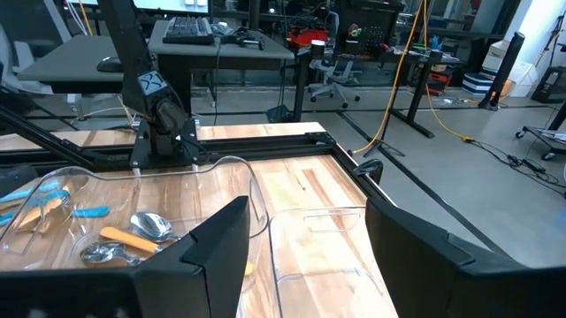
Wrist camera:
Query: I need the offset from my fingertips to the silver spoon seen at 152,226 along my own left/right, up/down and forward/back axes.
Result: Left 20.9 cm / down 18.3 cm / forward 25.5 cm.
Query: Looking at this frame, should the TCP go left to align with the orange handle seen at 110,232? Write 1 for yes and 0 for no.
Result: 1
Query: The orange handle seen at 110,232: how far in front of the fingers, along the direction the hand points?
Result: About 23.6 cm.
